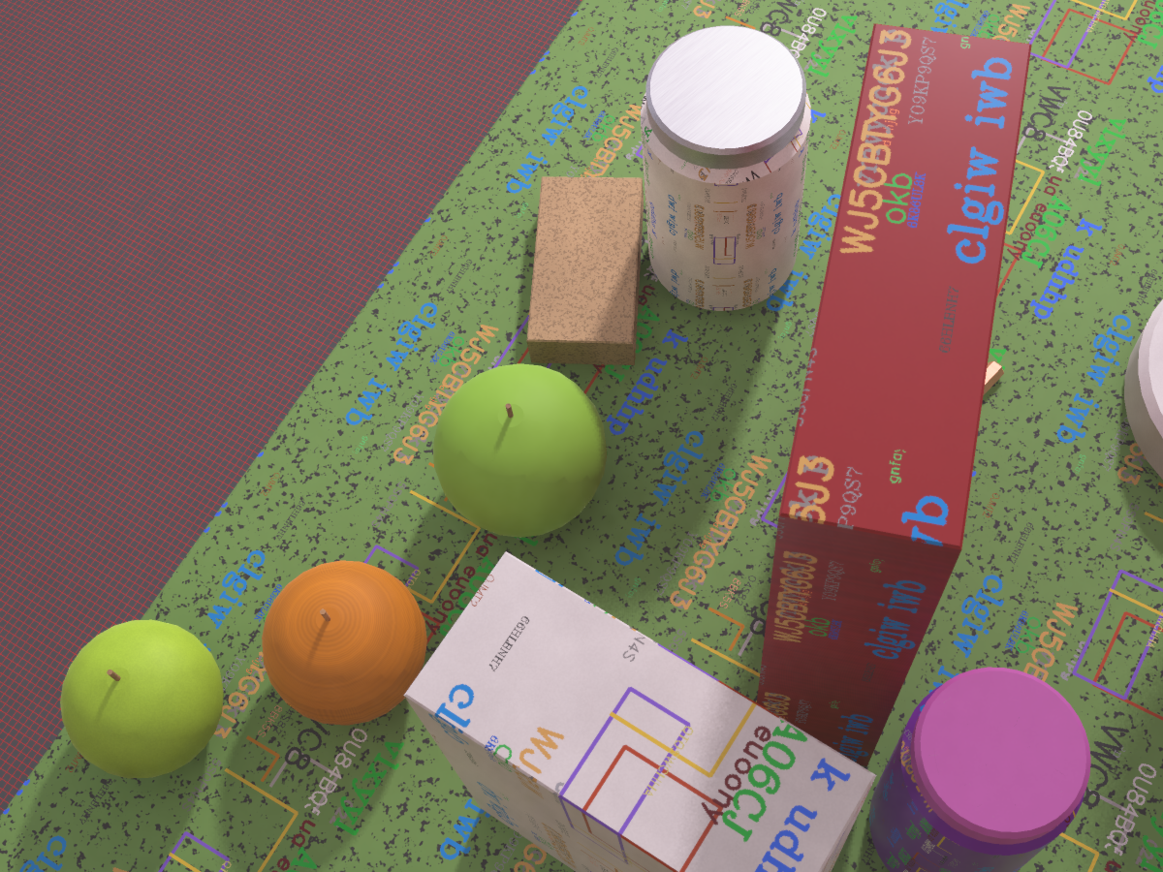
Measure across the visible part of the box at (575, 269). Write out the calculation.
Actual size ≈ 5.5 cm
Opposite edges: (533, 267), (639, 273)
Apparent size = √((639 − 533)² + (273 − 267)²) = 106 px
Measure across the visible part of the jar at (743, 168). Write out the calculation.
Actual size ≈ 7.6 cm
Opposite edges: (644, 168), (804, 168)
Apparent size = 804 − 644 = 160 px
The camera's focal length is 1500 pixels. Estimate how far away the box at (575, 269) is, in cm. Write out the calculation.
Depth = focal length × actual size ÷ apparent size = 1500 × 5.5 ÷ 106 = 77.8 cm
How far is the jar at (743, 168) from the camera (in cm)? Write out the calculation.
Depth = focal length × actual size ÷ apparent size = 1500 × 7.6 ÷ 160 = 71.2 cm
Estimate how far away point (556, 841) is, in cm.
61.8
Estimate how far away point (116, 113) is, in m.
2.042
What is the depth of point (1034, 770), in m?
0.539
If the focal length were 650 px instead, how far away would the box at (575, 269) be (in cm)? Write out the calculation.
Depth = focal length × actual size ÷ apparent size = 650 × 5.5 ÷ 106 = 33.7 cm
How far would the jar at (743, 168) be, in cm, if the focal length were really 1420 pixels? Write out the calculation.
Depth = focal length × actual size ÷ apparent size = 1420 × 7.6 ÷ 160 = 67.5 cm
